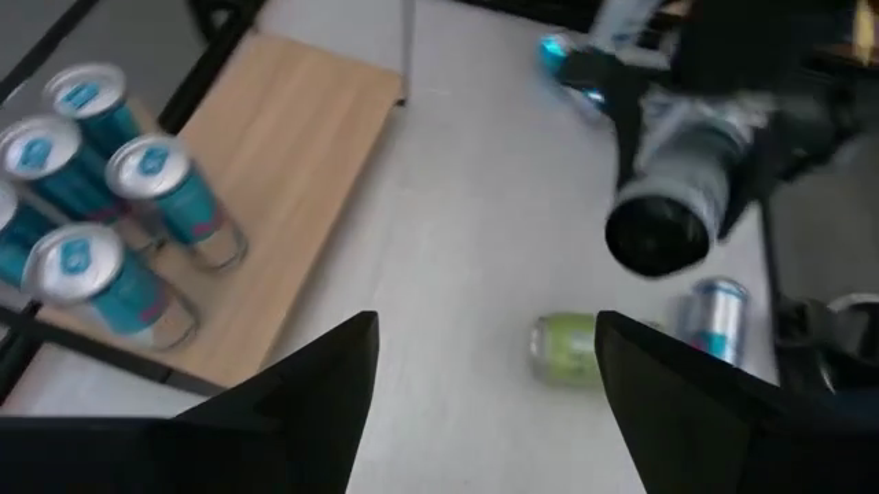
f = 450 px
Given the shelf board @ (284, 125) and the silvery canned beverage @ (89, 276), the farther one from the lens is the shelf board.
